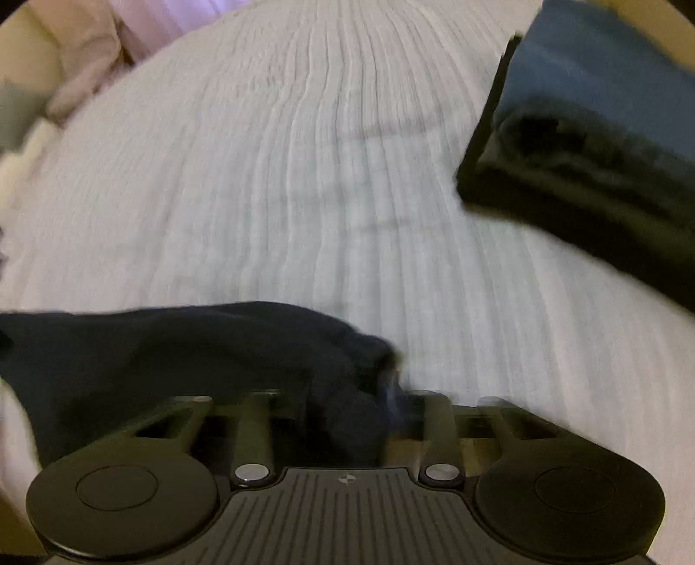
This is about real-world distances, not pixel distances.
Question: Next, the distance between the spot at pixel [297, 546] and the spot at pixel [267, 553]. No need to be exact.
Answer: 5 millimetres

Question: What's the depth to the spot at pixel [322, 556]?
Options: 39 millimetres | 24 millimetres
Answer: 39 millimetres

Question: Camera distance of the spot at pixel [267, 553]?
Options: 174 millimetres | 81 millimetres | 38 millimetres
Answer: 38 millimetres

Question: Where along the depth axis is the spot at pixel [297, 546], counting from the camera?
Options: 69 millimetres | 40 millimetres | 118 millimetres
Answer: 40 millimetres

